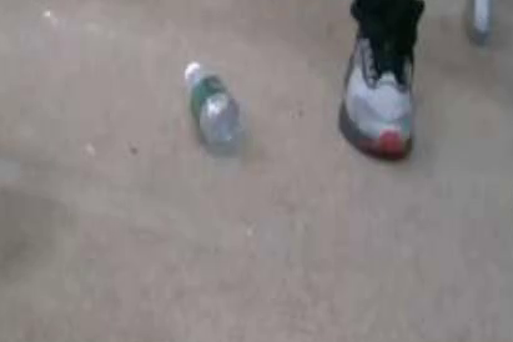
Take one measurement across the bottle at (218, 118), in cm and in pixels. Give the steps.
True size ≈ 14.5 cm
Edge pixels: (195, 62), (232, 151)
Size in pixels = √((232 - 195)² + (151 - 62)²) = 96 px
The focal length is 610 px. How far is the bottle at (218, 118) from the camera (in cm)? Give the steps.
Depth = focal length · true size / size in pixels = 610 · 14.5 / 96 = 92.1 cm
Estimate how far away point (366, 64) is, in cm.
94.9
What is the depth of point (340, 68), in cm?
112.4
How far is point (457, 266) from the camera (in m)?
0.729
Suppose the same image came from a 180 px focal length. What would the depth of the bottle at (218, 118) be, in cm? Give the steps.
Depth = focal length · true size / size in pixels = 180 · 14.5 / 96 = 27.2 cm
